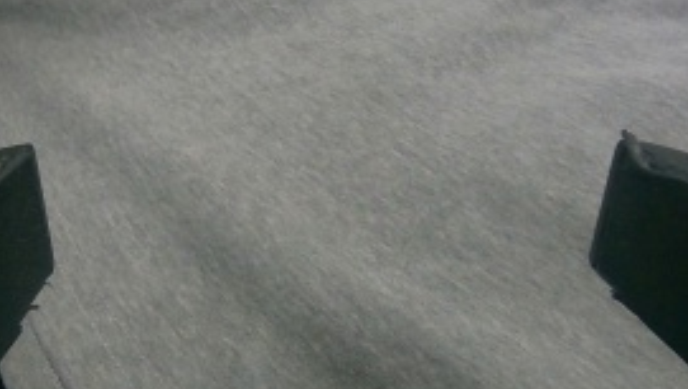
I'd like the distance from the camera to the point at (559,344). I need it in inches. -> 5.9 inches
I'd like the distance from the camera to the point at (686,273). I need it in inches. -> 3.1 inches
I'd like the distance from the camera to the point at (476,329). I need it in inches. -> 6.0 inches
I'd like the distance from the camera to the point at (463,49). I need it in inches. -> 8.8 inches
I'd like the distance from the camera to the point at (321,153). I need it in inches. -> 7.3 inches
